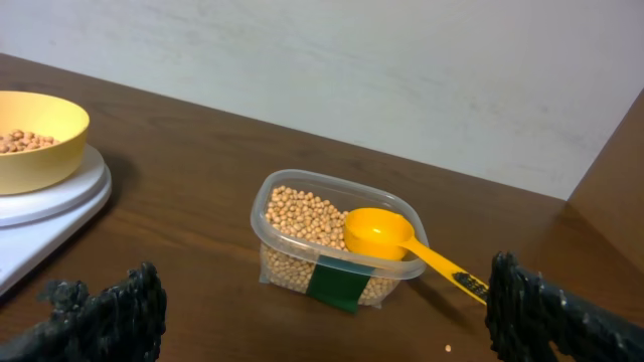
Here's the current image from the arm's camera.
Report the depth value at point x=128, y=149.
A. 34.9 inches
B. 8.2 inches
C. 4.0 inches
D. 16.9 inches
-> D
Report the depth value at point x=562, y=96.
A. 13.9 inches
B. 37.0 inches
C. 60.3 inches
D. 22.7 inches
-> D
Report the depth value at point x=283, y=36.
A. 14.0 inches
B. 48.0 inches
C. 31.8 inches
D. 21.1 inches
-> D
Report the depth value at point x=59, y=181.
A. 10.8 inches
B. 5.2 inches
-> A
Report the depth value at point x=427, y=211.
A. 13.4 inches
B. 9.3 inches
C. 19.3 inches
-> C
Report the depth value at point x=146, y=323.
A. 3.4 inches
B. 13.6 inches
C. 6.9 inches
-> A
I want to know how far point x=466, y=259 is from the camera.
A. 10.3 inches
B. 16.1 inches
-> B
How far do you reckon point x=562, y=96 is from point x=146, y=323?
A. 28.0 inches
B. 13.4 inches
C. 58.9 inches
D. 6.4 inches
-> A
